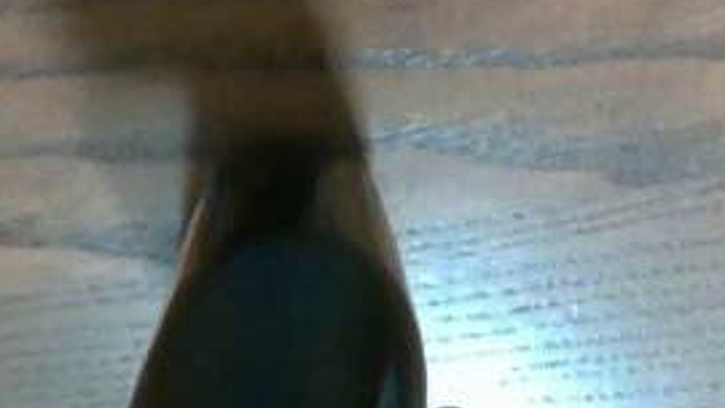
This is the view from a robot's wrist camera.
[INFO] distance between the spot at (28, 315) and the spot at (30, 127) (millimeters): 38
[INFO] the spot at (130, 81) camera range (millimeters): 150
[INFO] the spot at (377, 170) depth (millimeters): 159
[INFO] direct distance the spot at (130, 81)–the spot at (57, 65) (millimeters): 13
